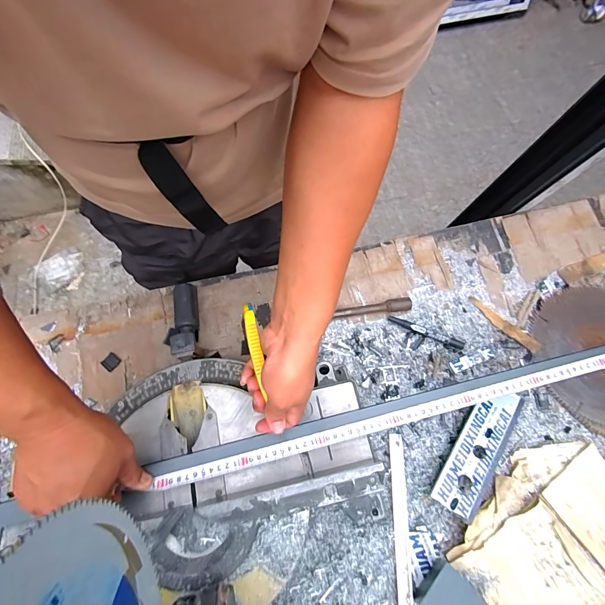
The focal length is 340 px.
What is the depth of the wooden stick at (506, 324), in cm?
61.1
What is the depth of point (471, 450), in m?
0.51
